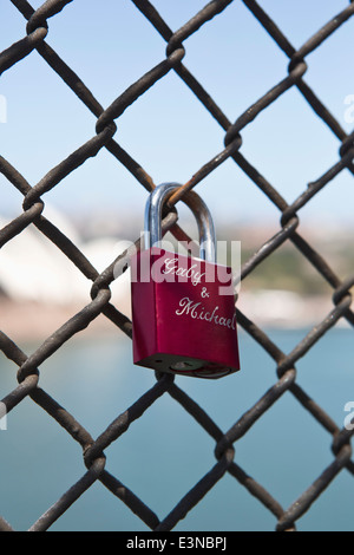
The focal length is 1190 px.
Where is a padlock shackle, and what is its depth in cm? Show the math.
Location: (195, 209)
Edges: (148, 200), (215, 241)
Size in the image = √((215 - 148)² + (241 - 200)²) = 79 px
True size ≈ 3.1 cm
Distance from the camera = focal length · true size / size in the image = 1190 · 3.1 / 79 = 46.7 cm
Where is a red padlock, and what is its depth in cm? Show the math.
Location: (183, 301)
Edges: (166, 183), (195, 374)
Size in the image = √((195 - 166)² + (374 - 183)²) = 193 px
True size ≈ 7.1 cm
Distance from the camera = focal length · true size / size in the image = 1190 · 7.1 / 193 = 43.8 cm
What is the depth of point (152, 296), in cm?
42.7
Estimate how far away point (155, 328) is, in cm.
42.2
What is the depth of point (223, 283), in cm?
45.2
